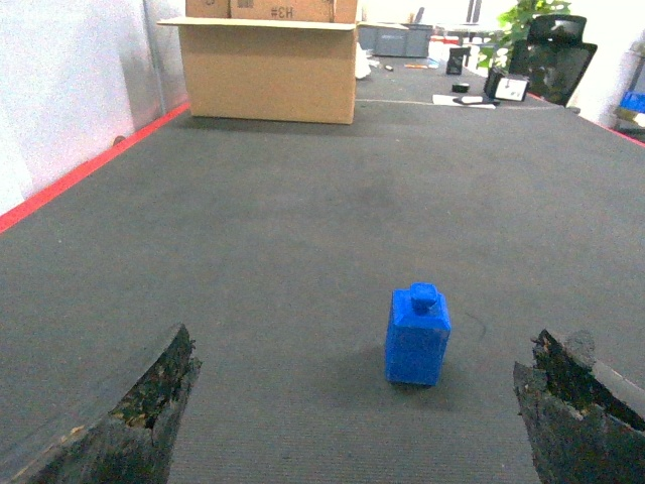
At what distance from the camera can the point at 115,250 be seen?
1.776 feet

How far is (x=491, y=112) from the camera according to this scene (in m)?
1.361

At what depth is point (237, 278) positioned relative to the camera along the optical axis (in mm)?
493

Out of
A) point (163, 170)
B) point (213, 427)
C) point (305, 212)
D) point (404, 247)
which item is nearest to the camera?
point (213, 427)

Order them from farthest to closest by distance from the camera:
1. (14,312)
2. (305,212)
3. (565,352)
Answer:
(305,212) → (14,312) → (565,352)

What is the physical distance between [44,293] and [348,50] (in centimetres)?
88.5

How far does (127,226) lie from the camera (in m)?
0.598

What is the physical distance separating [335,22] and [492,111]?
647 millimetres

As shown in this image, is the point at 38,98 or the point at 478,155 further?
the point at 478,155

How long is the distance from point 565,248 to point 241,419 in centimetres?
50.0

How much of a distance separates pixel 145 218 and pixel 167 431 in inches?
23.71

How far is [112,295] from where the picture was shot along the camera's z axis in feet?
1.502

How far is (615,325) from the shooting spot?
43.9cm

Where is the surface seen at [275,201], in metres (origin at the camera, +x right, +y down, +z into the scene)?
(-0.096, -0.086, 0.689)

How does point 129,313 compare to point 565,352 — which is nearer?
point 565,352

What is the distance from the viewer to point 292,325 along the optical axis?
0.427m

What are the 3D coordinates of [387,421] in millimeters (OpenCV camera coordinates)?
(45, 139, 332)

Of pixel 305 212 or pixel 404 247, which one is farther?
pixel 305 212

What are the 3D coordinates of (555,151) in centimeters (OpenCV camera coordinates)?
(55.2, -24.9, 100.3)

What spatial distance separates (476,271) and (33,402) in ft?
1.577

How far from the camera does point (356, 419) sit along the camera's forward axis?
0.334 m

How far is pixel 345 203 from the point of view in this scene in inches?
27.13

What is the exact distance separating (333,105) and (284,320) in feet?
2.718
